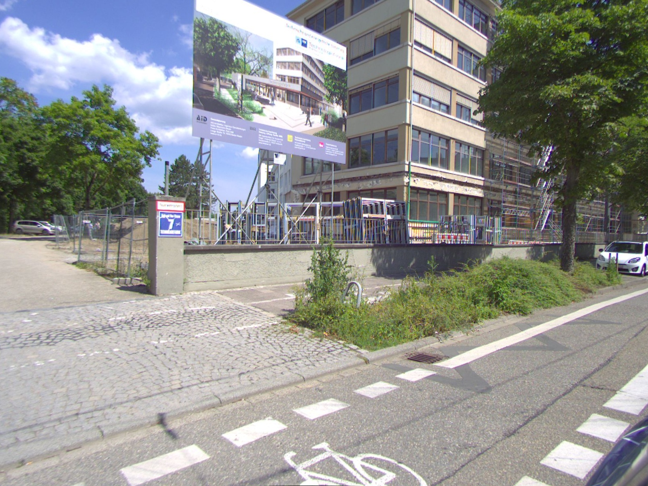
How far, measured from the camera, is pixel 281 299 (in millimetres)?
8257

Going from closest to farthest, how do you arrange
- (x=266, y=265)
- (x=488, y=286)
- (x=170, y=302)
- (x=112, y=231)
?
(x=170, y=302)
(x=488, y=286)
(x=266, y=265)
(x=112, y=231)

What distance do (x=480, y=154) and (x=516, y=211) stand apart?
8.30 meters

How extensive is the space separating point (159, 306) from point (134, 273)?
3815 mm

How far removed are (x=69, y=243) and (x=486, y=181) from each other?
33853 mm

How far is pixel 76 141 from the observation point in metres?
29.6

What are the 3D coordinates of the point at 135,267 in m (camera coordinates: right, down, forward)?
(-4.52, 0.57, 9.52)

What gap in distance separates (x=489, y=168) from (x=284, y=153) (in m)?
30.3

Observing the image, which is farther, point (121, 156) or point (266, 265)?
point (121, 156)

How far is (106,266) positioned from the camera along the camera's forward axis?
11.8 meters

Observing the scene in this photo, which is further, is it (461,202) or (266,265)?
(461,202)

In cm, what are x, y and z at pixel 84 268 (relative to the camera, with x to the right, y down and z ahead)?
(-801, 82, 1323)

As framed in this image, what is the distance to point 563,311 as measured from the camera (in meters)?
8.48

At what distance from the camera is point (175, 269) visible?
8272 mm

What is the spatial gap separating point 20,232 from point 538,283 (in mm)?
47887

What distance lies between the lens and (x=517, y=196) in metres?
40.0

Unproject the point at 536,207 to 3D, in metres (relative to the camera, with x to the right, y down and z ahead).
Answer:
(20.17, -3.30, 38.78)

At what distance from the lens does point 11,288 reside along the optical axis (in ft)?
28.0

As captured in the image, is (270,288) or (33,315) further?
(270,288)

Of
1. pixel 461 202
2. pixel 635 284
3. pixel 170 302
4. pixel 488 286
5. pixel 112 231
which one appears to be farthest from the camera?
pixel 461 202

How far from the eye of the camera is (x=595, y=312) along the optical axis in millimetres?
8187

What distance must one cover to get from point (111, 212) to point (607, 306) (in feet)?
43.1

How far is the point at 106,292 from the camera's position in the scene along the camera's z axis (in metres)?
8.18
